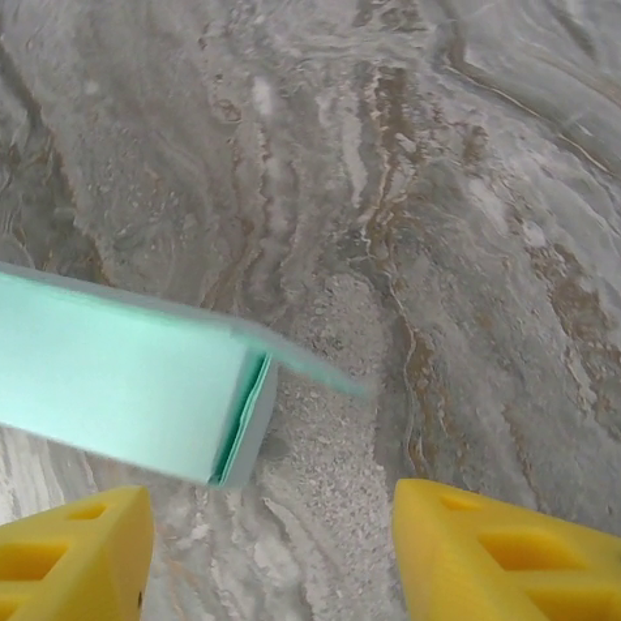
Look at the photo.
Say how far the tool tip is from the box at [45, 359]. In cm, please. 6.8
